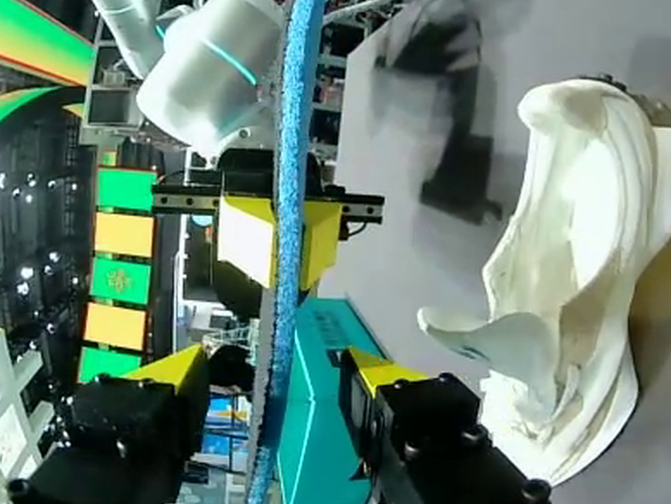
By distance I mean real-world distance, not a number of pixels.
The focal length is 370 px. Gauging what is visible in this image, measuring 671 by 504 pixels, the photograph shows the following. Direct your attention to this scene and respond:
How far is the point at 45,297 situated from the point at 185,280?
282.2 centimetres

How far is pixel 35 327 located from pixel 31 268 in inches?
43.56

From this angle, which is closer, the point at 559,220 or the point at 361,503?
the point at 559,220

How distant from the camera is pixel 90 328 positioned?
19.335 ft

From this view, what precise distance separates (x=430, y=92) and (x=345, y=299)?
489 millimetres

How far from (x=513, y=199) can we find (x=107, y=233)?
7399 mm

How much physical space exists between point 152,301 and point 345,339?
22.196 feet

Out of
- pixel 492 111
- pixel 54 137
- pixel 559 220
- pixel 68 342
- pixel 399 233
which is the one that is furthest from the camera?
pixel 68 342

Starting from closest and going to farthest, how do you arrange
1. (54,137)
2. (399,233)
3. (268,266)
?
(268,266)
(399,233)
(54,137)

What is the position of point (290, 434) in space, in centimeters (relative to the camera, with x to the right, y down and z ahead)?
(-8.9, 41.2, 74.8)

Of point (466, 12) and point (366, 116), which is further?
point (366, 116)

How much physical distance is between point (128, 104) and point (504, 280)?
241.2 centimetres

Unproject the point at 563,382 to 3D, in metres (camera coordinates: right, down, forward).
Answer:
(0.120, 0.070, 0.155)

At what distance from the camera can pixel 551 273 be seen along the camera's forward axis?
22.5 centimetres

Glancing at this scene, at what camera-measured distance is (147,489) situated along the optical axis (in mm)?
62

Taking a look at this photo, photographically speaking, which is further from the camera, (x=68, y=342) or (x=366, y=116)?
(x=68, y=342)

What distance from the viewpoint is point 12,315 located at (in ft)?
13.991

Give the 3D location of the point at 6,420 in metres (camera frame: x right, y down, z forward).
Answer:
(-4.873, 2.827, 3.421)

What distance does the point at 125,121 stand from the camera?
6.391ft

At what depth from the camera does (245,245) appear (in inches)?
5.00

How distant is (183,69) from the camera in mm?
295

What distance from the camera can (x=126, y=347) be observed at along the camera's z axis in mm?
6086

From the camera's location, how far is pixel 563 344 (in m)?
0.151
